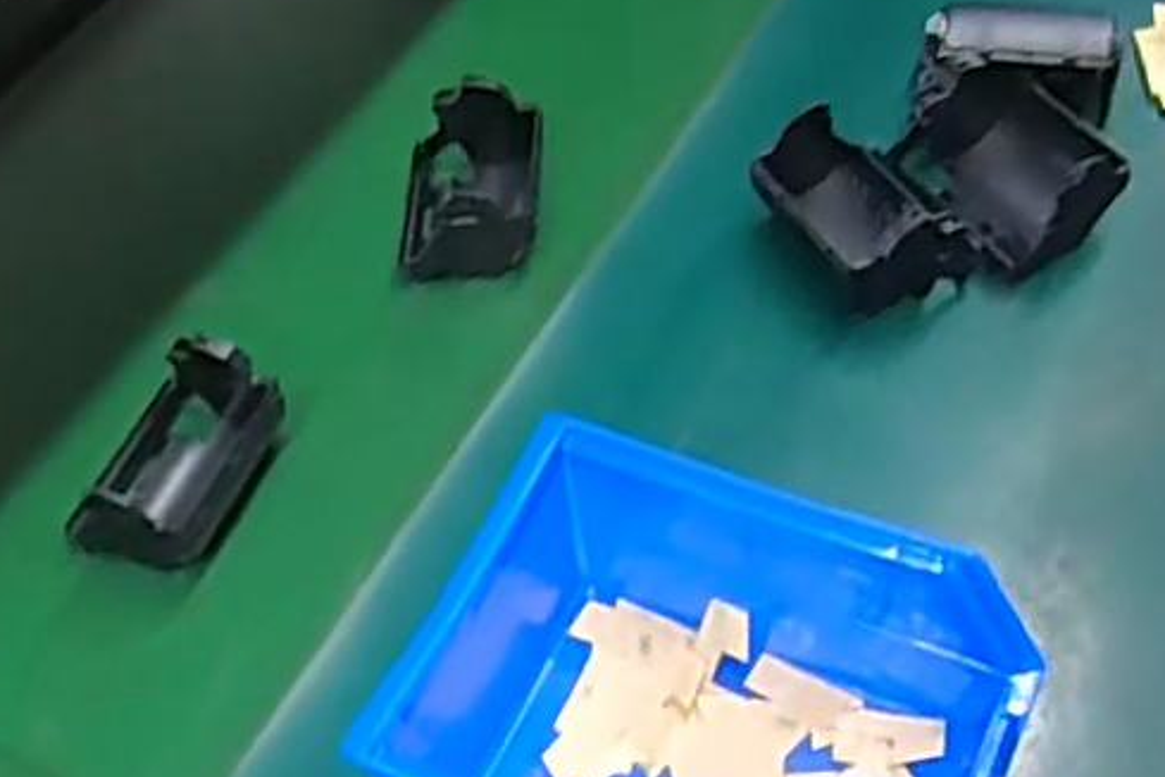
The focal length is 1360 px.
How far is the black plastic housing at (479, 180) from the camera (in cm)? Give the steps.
Endpoints: (486, 78), (460, 280)
True span ≈ 7.7 cm
Apparent span = sqrt((486 - 460)^2 + (280 - 78)^2) = 204 px
Distance = focal length * true span / apparent span = 1360 * 7.7 / 204 = 51.3 cm
